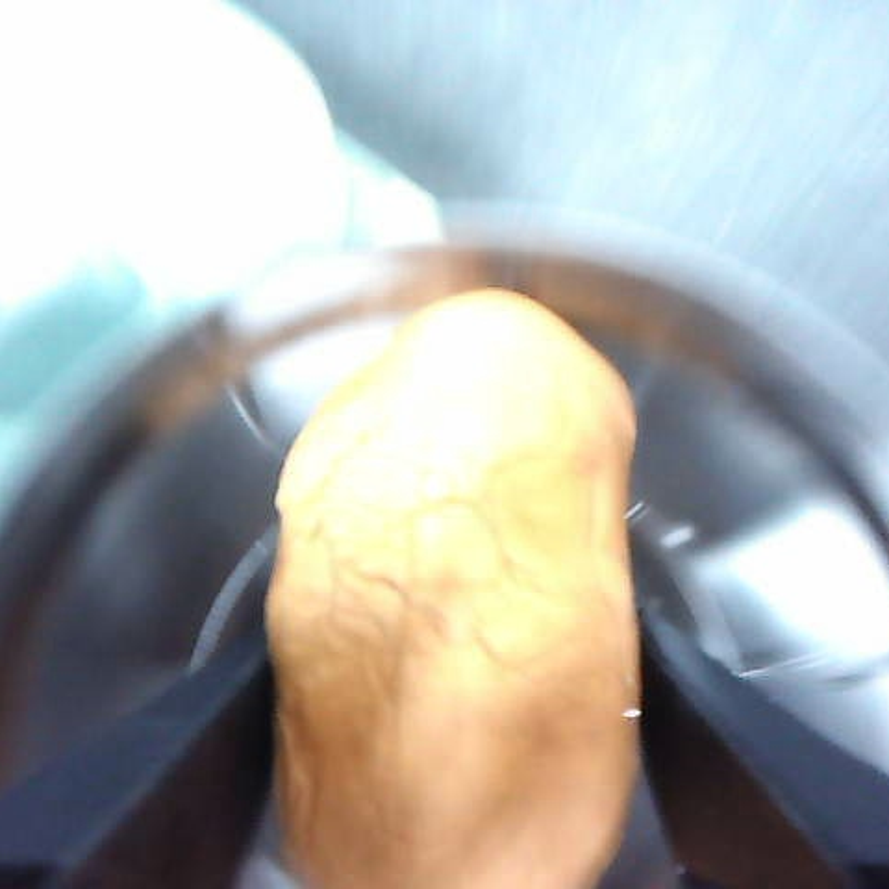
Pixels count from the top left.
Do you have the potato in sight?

yes

